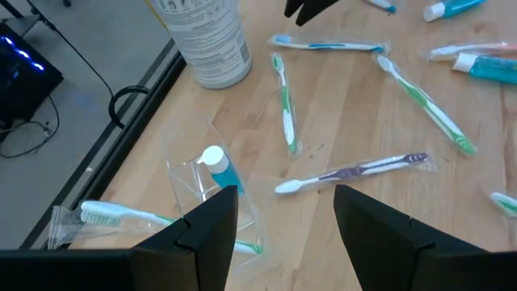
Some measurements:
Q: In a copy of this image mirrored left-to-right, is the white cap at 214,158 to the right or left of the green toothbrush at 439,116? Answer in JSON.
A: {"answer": "right"}
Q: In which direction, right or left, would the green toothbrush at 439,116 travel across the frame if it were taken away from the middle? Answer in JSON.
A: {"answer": "right"}
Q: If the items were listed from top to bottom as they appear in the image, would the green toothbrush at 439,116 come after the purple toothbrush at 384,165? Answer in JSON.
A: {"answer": "no"}
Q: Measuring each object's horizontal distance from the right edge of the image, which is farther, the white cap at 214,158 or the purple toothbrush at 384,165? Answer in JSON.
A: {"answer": "the white cap"}
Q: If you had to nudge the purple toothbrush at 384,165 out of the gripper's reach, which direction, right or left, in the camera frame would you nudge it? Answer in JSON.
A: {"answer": "right"}
